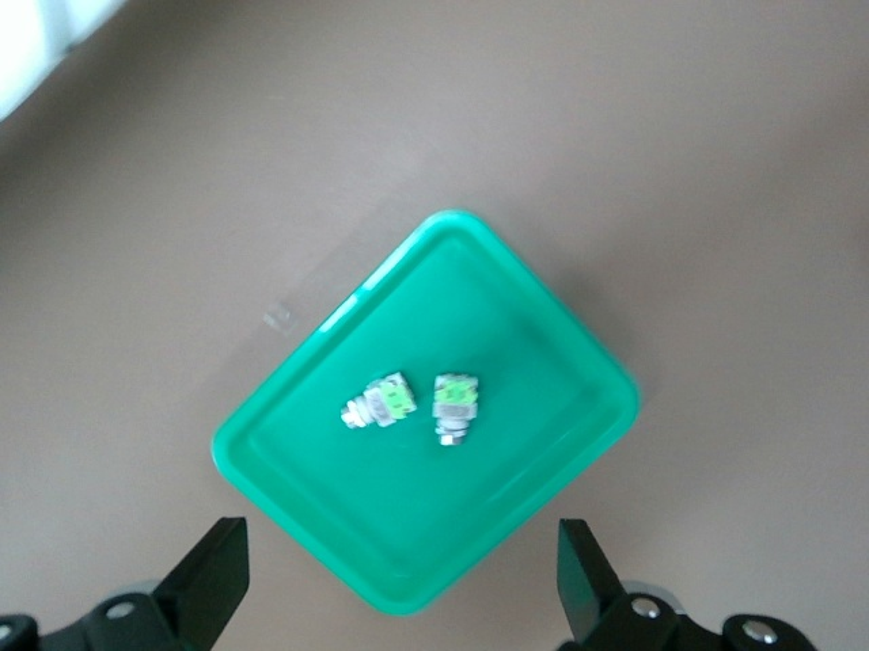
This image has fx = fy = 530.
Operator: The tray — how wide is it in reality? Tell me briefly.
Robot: That'd be about 333 mm.
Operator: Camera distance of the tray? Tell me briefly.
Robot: 487 mm, roughly.
